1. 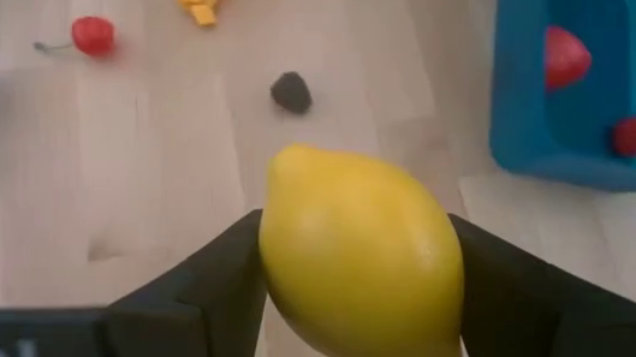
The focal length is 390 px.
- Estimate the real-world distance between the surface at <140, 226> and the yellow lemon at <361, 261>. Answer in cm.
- 20.0 cm.
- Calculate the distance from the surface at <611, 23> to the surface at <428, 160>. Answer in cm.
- 19.7 cm.
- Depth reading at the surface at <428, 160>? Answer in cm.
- 26.5 cm.
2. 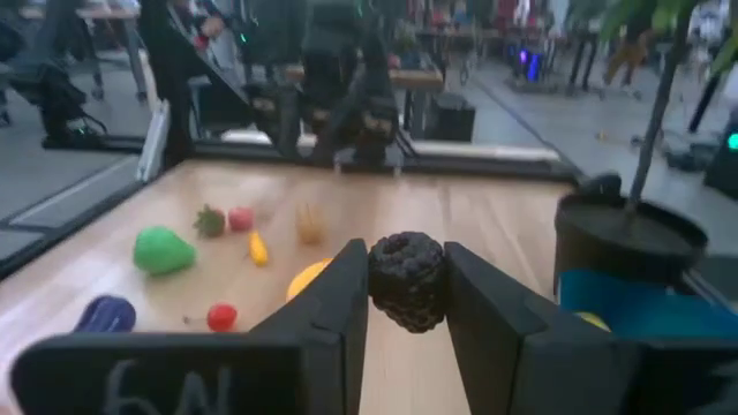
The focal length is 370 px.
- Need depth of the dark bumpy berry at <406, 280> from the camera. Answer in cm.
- 9.4 cm.
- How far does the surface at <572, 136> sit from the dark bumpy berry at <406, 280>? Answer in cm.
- 410.7 cm.
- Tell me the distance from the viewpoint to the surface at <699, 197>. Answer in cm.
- 273.1 cm.
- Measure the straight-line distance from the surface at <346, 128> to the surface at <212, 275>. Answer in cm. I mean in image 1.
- 20.8 cm.
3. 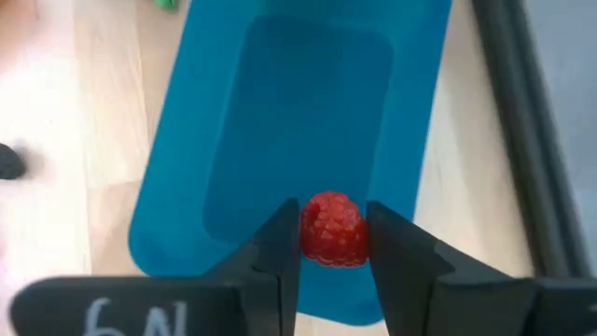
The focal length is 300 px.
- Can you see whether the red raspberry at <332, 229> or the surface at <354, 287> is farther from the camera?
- The surface at <354, 287>.
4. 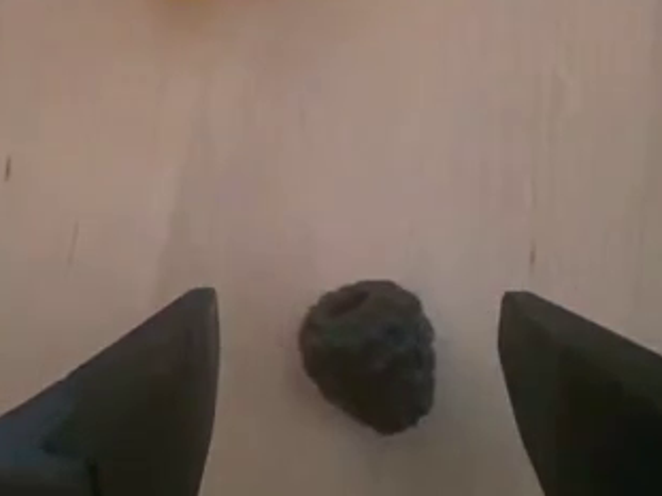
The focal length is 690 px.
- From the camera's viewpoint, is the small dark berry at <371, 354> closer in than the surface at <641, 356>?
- No.
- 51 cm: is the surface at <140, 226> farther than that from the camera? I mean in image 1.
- No.
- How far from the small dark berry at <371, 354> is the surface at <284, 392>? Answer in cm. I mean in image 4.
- 2.5 cm.
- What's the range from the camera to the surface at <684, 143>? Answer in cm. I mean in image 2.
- 330.5 cm.
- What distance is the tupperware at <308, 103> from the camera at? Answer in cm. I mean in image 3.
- 21.6 cm.
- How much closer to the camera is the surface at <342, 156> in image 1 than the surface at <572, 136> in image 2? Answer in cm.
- 353.3 cm.
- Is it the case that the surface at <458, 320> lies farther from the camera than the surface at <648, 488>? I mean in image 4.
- Yes.
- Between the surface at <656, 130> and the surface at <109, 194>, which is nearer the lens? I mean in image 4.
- The surface at <109, 194>.
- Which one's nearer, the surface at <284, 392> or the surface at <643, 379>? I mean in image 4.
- The surface at <643, 379>.
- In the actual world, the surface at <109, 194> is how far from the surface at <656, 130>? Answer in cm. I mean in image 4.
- 12.0 cm.
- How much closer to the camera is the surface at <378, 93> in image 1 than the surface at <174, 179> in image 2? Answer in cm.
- 36.9 cm.
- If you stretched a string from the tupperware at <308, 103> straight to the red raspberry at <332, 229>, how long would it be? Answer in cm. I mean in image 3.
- 13.7 cm.
